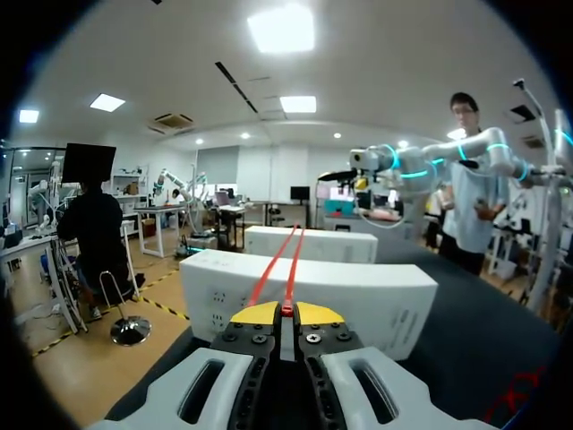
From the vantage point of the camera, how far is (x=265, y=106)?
118.97 inches

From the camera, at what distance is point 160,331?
981 millimetres

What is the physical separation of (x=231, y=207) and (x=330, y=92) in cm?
235.8

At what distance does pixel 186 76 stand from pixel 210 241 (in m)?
2.401

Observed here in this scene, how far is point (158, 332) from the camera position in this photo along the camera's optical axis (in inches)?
37.64

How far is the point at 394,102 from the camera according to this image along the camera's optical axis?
2.388 meters

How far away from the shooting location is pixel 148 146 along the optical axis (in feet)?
12.013

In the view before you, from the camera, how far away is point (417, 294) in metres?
0.147

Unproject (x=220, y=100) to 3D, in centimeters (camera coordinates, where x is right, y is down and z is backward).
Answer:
(-121.1, -209.2, -263.7)

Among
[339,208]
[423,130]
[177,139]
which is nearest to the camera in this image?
[339,208]

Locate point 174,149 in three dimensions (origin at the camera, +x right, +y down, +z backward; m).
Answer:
(-3.503, -2.181, -4.625)

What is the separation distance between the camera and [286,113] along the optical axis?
3.343m

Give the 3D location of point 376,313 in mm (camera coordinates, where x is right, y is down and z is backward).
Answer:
(83, 90, -155)

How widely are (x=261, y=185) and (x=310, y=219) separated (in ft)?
5.224

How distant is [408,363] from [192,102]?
3760mm

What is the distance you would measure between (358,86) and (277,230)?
9.404 ft

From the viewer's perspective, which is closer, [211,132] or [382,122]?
[382,122]

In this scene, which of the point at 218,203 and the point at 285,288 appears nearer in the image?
the point at 285,288

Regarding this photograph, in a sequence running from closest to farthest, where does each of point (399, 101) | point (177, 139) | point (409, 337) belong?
point (409, 337) < point (399, 101) < point (177, 139)

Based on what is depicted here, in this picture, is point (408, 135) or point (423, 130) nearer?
point (423, 130)

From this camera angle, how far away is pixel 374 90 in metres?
2.182

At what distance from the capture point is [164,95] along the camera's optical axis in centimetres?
202.9

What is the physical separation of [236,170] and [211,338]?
17.419 feet
